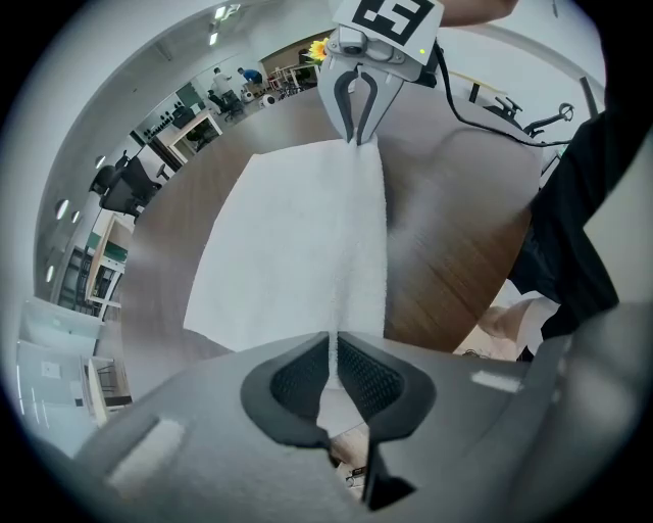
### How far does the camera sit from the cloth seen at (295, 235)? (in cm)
Around 15.4 centimetres

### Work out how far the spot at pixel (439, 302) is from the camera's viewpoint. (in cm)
Around 11.1 centimetres

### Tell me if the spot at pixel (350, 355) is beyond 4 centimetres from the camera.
Yes

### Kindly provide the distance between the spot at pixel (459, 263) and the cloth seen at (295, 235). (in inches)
Around 6.4 inches

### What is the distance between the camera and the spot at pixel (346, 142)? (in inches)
Around 7.4 inches

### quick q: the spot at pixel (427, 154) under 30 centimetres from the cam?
Yes

